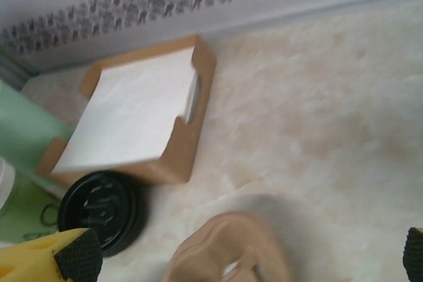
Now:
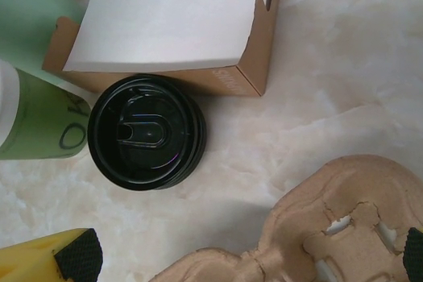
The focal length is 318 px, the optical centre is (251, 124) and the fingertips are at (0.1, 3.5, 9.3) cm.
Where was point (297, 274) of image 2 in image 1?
out of view
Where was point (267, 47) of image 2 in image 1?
[189, 148]
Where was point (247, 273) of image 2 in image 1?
out of view
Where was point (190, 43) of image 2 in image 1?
[137, 149]
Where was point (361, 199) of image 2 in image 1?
[245, 248]
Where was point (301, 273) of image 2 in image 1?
out of view
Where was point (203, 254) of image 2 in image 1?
out of view
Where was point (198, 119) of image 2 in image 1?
[137, 200]
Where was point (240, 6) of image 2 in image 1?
[168, 122]
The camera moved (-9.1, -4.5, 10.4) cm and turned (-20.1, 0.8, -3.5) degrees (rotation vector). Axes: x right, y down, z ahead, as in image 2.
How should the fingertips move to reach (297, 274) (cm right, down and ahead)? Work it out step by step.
In image 1: out of view, so can't triangulate
Depth by eye ≈ 19.5 cm
Right of the camera = (x - centre x) * depth / focal length = (297 - 251) * 19.5 / 318 = 2.8 cm
Down from the camera = (y - centre y) * depth / focal length = (274 - 124) * 19.5 / 318 = 9.2 cm
From the fingertips = (right, down, depth) - fingertips = (2.8, 9.2, 19.5) - (0.1, 3.5, 9.3) = (2.7, 5.7, 10.2) cm
Between the fingers? no
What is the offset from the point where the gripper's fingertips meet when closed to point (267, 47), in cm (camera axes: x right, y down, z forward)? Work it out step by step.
In image 1: (189, 148)
Lens distortion: small
Corrected for the turn = (189, 148) rotated by (20.1, -0.8, 3.5) degrees = (184, 30)
Parallax in x = 184 - 267 = -83 px
Pixels from centre = 184 - 251 = -67 px
Depth = (focal length * move right - pixels from centre * move ahead) / parallax = (318 * (-9.1) - (-67) * 10.4) / (-83) = (-2893.8 - (-696.8)) / (-83) = -2197 / (-83) = 26.5 cm
Right of the camera = (x - centre x) * depth / focal length = (267 - 251) * 26.5 / 318 = 1.3 cm
Down from the camera = (y - centre y) * depth / focal length = (47 - 124) * 26.5 / 318 = -6.4 cm
From the fingertips = (right, down, depth) - fingertips = (1.3, -6.4, 26.5) - (0.1, 3.5, 9.3) = (1.2, -9.9, 17.2) cm
Between the fingers? no
